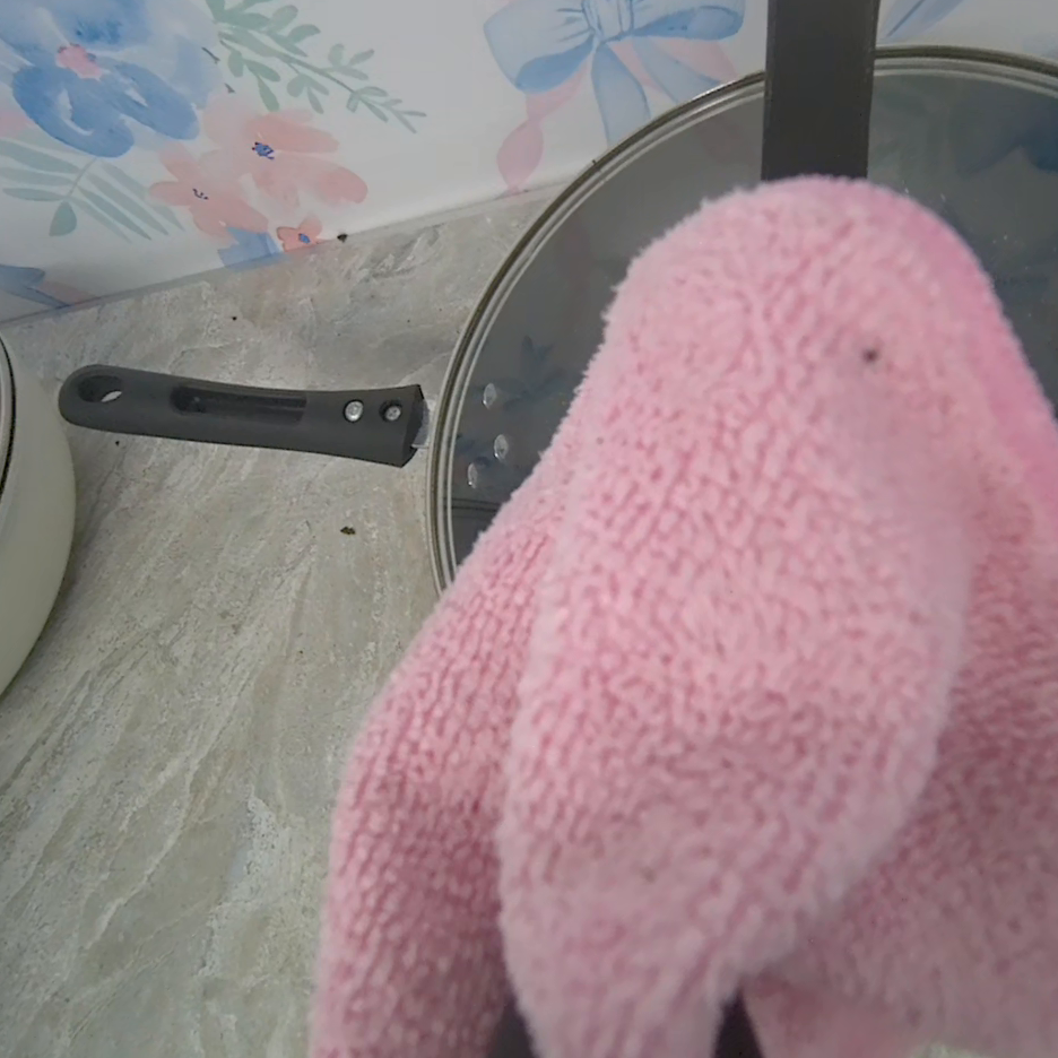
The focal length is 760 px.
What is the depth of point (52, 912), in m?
0.39
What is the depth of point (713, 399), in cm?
7.6
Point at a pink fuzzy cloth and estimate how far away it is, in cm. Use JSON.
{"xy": [775, 738], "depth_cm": 6.9}
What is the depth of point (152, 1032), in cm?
35.3
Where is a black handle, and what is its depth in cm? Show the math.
Location: (362, 423)
Opposite edges: (58, 403), (420, 426)
Apparent span = sqrt((420 - 58)^2 + (426 - 403)^2) = 363 px
Real span: about 17.0 cm
Distance = focal length * real span / apparent span = 760 * 17.0 / 363 = 35.6 cm
